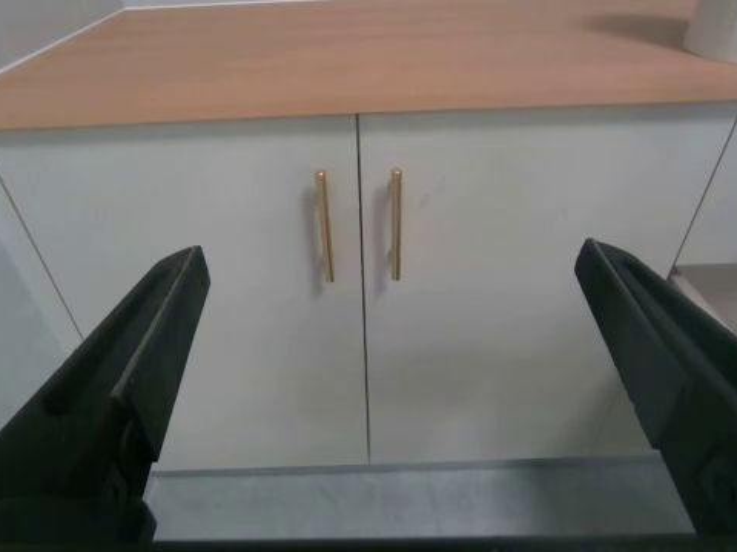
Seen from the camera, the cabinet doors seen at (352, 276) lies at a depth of 649 mm.
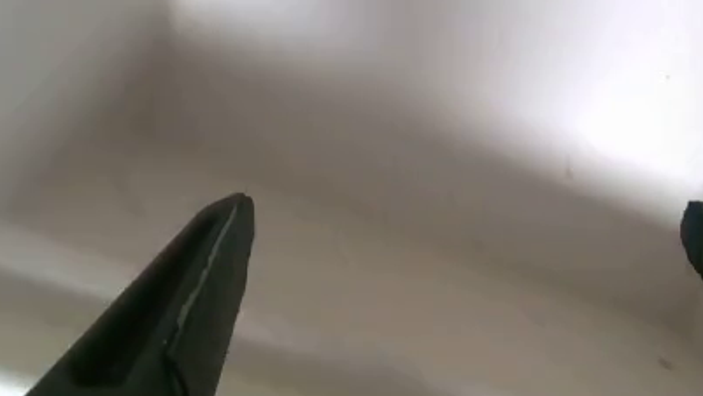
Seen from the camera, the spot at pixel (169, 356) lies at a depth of 88 mm.
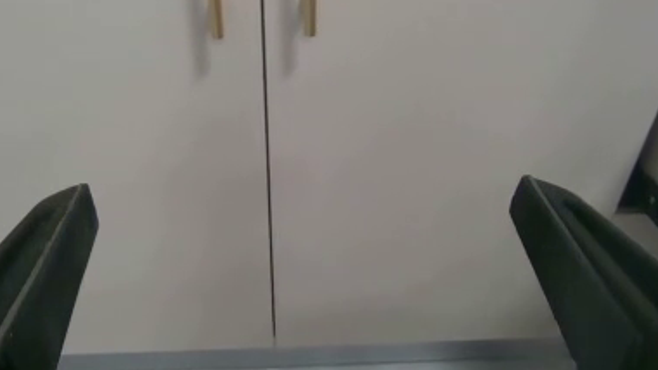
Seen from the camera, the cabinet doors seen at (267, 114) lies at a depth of 579 mm.
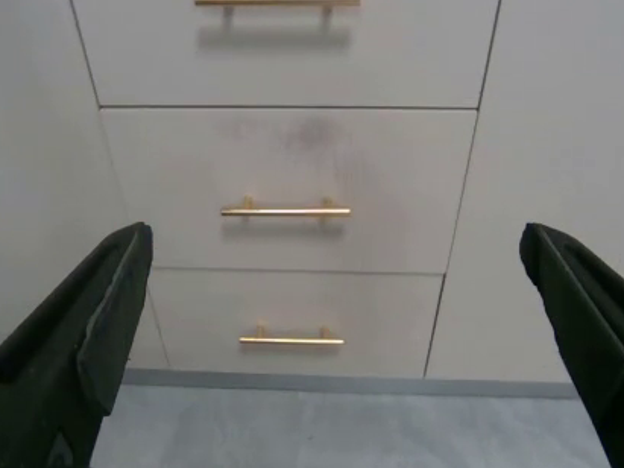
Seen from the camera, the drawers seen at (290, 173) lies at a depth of 582 mm.
